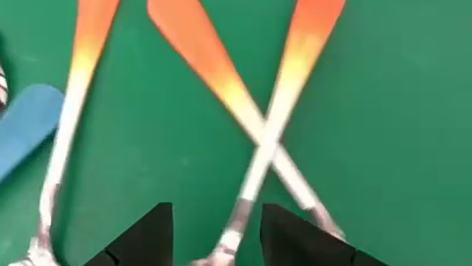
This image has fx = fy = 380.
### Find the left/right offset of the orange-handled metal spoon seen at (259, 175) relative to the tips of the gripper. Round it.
2 cm to the right.

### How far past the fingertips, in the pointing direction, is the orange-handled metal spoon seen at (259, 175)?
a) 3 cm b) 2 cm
a)

